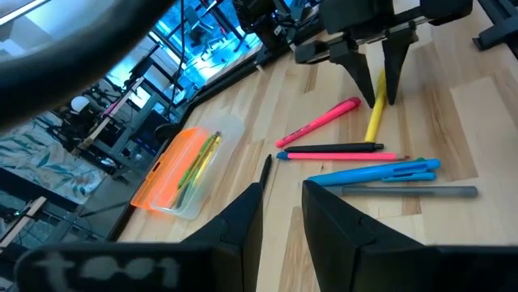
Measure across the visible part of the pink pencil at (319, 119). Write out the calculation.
Actual size ≈ 13.4 cm
Edge pixels: (276, 144), (358, 98)
Apparent size = √((358 − 276)² + (144 − 98)²) = 94 px
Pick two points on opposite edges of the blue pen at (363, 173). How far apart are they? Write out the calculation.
Actual size ≈ 11.8 cm
Edge pixels: (312, 176), (433, 169)
Apparent size = √((433 − 312)² + (176 − 169)²) = 121 px
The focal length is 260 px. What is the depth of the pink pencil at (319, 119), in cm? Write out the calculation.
Distance = focal length × actual size / apparent size = 260 × 13.4 / 94 = 37.1 cm
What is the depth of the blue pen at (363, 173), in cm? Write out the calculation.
Distance = focal length × actual size / apparent size = 260 × 11.8 / 121 = 25.4 cm
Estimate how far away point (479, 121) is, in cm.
22.9
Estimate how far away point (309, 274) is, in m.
0.243
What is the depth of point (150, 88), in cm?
369.6
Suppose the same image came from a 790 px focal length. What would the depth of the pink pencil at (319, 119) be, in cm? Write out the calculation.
Distance = focal length × actual size / apparent size = 790 × 13.4 / 94 = 112.6 cm
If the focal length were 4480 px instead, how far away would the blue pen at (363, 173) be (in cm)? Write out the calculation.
Distance = focal length × actual size / apparent size = 4480 × 11.8 / 121 = 436.9 cm
